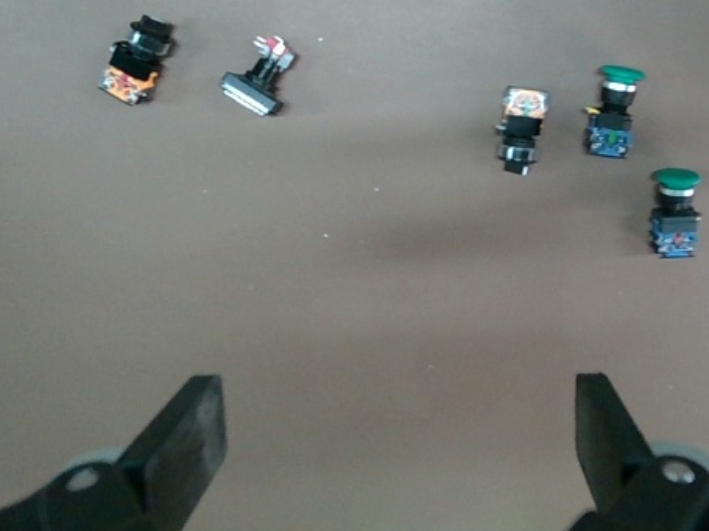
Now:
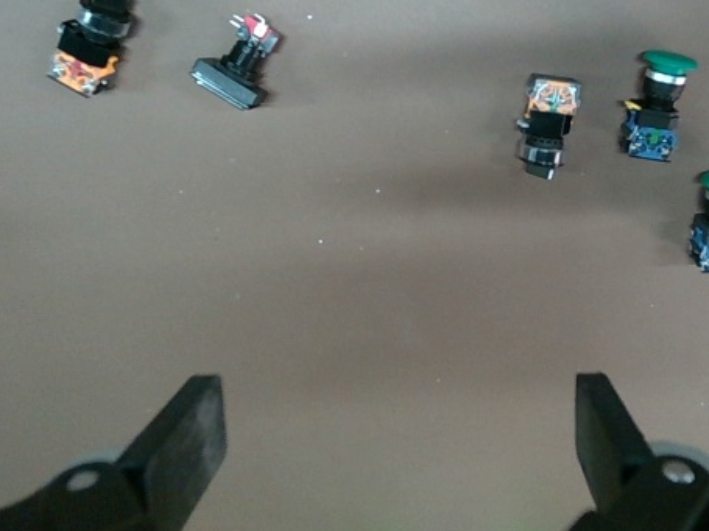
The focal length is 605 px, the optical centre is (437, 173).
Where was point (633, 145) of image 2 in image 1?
[594, 145]
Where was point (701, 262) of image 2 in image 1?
[659, 248]
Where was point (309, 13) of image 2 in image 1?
[320, 36]
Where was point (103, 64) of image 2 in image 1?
[145, 78]
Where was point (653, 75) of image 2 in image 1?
[609, 84]
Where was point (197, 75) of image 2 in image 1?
[225, 86]
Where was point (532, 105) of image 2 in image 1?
[507, 110]
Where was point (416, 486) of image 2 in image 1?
[411, 472]
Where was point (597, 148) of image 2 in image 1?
[564, 149]
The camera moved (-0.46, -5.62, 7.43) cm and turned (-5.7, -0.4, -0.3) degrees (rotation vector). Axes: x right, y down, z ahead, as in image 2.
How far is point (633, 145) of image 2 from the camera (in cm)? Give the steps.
Match in image 1: (594, 145)
Lens distortion: small
Corrected for the turn = (594, 145) rotated by (5.7, 0.4, 0.3) degrees = (600, 85)
Disparity in y = 85 - 145 = -60 px
Pixels from centre = 85 - 173 = -88 px
Depth = (focal length * move down - pixels from centre * move ahead) / disparity = (605 * (-5.62) - (-88) * 7.43) / (-60) = (-3400.1 - (-653.84)) / (-60) = -2746.26 / (-60) = 45.8 cm
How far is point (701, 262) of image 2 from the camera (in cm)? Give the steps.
Match in image 1: (659, 248)
Lens distortion: small
Corrected for the turn = (659, 248) rotated by (5.7, 0.4, 0.3) degrees = (662, 189)
Disparity in y = 189 - 262 = -73 px
Pixels from centre = 189 - 173 = 16 px
Depth = (focal length * move down - pixels from centre * move ahead) / disparity = (605 * (-5.62) - 16 * 7.43) / (-73) = (-3400.1 - 118.88) / (-73) = -3518.98 / (-73) = 48.2 cm
